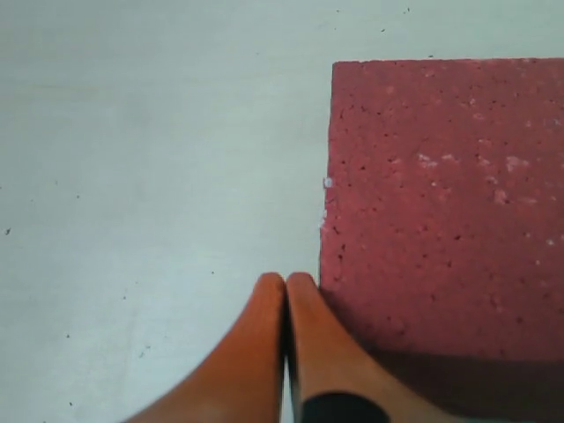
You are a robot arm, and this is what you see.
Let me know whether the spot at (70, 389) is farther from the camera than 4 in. Yes
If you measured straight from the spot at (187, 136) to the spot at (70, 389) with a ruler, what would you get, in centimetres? 13.4 cm
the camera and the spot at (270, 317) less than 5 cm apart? No
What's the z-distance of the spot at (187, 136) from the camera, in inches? 9.5 in
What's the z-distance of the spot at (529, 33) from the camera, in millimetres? 240 mm
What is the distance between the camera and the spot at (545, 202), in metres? 0.110 m
